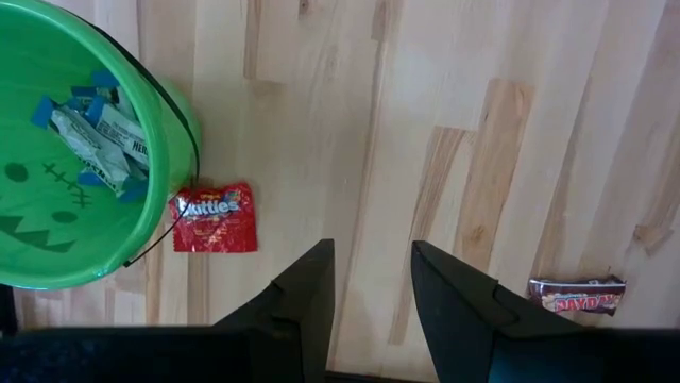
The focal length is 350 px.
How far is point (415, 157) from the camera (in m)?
0.324
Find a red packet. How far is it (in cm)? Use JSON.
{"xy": [214, 217], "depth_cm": 33.1}
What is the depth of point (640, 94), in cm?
30.7
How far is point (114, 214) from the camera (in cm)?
28.9
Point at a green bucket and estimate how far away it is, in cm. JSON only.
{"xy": [64, 202], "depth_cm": 27.5}
